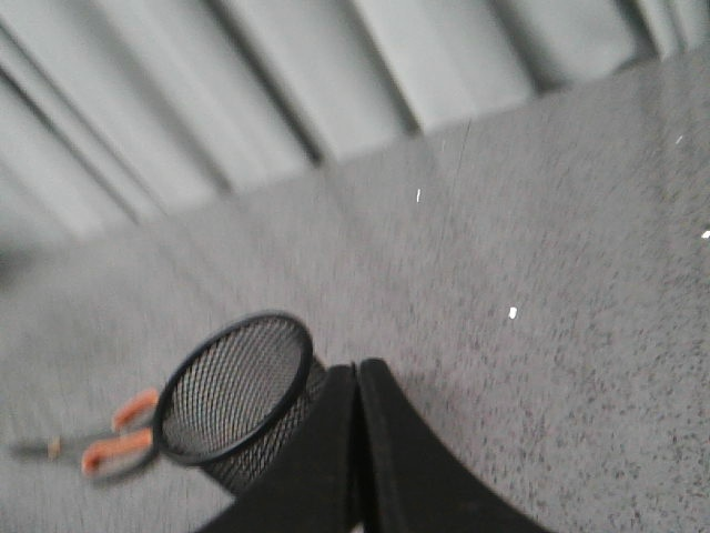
find the forward offset of the scissors from the fingertips along the gripper's pointing direction
Give it in cm. Number only. 25.3
To aim straight at the scissors, how far up or down in the end effector's frame should the gripper travel (cm)? 22.5 down
how far left-right is the scissors relative to the hand
Give it in cm. 20.3 to the left
